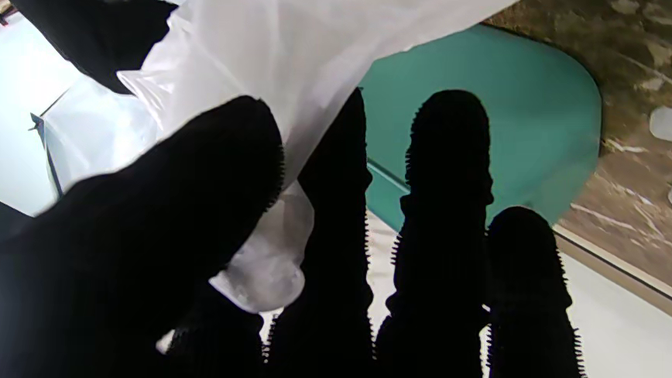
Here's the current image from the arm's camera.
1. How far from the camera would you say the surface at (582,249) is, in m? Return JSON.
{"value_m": 0.540}
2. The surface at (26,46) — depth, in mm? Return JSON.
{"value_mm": 2355}
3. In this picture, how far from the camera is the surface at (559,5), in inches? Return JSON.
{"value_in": 10.8}
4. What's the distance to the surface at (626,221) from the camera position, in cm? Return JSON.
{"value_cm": 41.6}
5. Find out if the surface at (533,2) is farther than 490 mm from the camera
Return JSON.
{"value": false}
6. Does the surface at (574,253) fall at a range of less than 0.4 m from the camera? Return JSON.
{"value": false}
